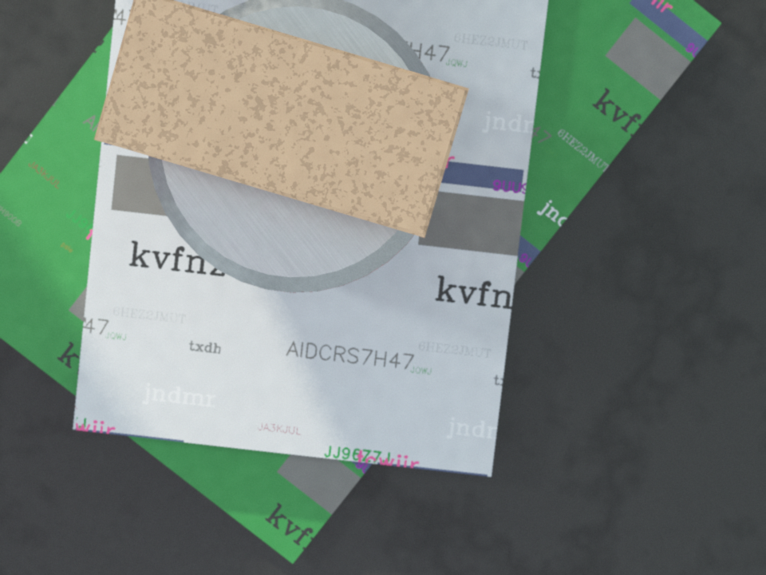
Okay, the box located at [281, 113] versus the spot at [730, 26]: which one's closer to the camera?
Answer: In the depth comparison of the box located at [281, 113] and the spot at [730, 26], the closer one is the box located at [281, 113].
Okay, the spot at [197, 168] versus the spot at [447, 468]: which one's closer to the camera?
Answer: In the depth comparison of the spot at [197, 168] and the spot at [447, 468], the closer one is the spot at [197, 168].
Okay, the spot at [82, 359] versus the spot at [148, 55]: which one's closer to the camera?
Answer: In the depth comparison of the spot at [82, 359] and the spot at [148, 55], the closer one is the spot at [148, 55].
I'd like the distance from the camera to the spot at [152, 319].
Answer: The spot at [152, 319] is at a depth of 17.0 in.
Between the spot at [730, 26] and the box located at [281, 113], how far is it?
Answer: The box located at [281, 113] and the spot at [730, 26] are 8.7 in apart.
